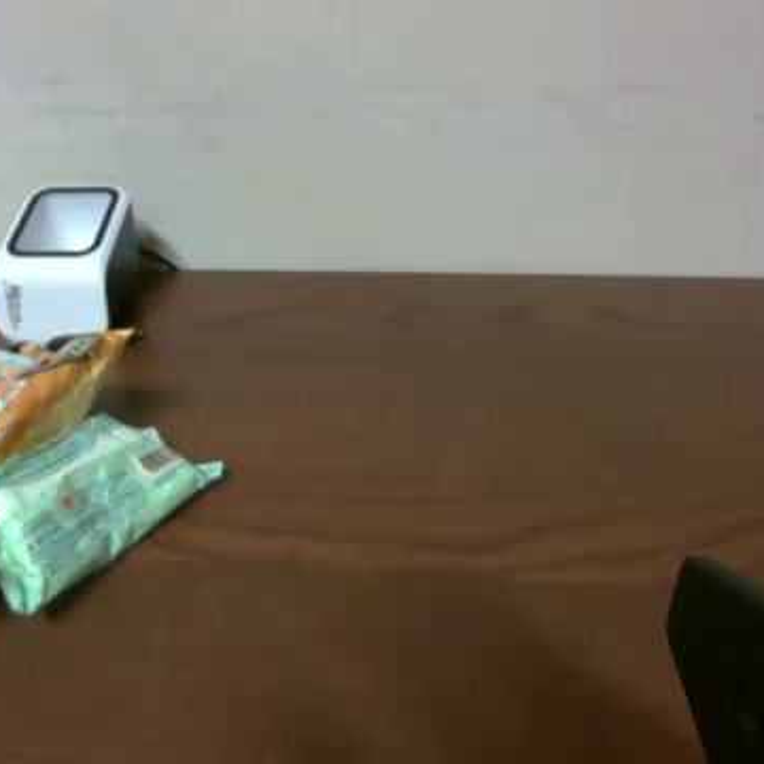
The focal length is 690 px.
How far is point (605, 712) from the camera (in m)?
0.25
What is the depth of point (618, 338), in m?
0.49
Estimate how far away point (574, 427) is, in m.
0.40
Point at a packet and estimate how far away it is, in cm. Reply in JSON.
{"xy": [73, 499], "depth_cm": 31.2}
